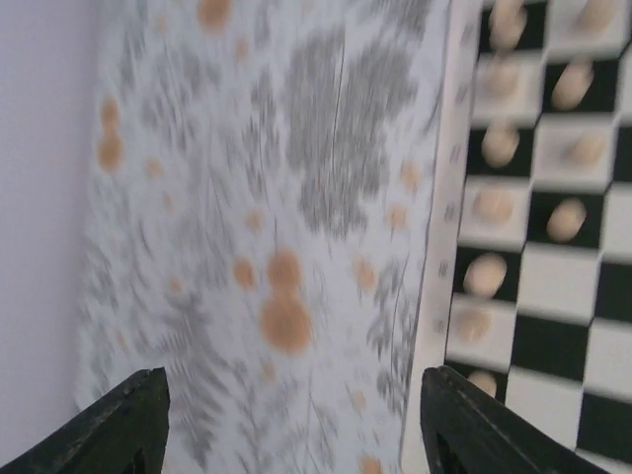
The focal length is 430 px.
the chessboard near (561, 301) left or right of hand:
right
left/right shift for the pale tan pawn near (567, 219):
right: 15.6cm
TCP to the pale tan pawn near (567, 219) along tool axis:
15.2cm
axial distance tip to the chessboard:
13.4cm
